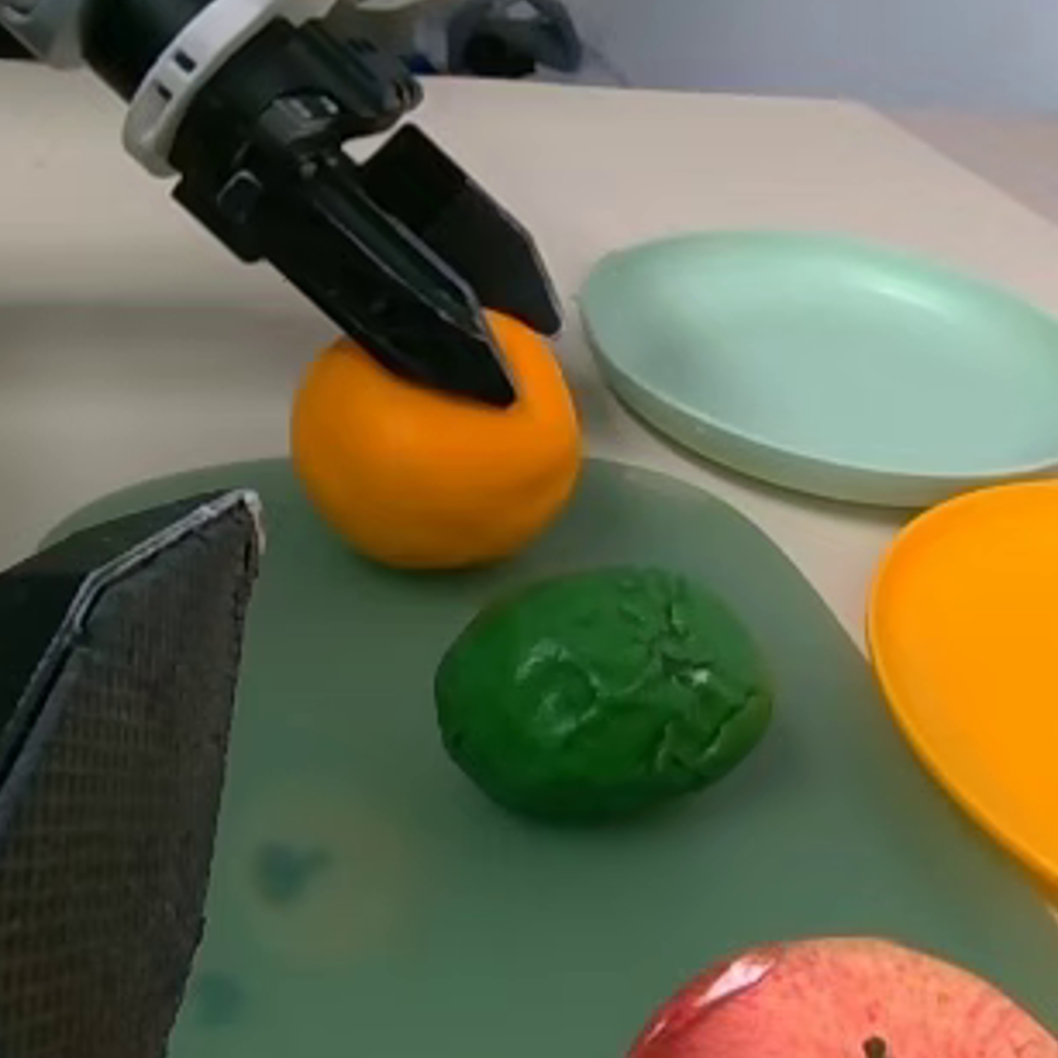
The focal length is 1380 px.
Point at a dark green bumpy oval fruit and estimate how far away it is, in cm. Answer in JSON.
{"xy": [597, 694], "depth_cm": 26.5}
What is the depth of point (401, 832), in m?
0.28
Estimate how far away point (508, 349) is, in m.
0.35
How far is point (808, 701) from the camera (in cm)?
33.9
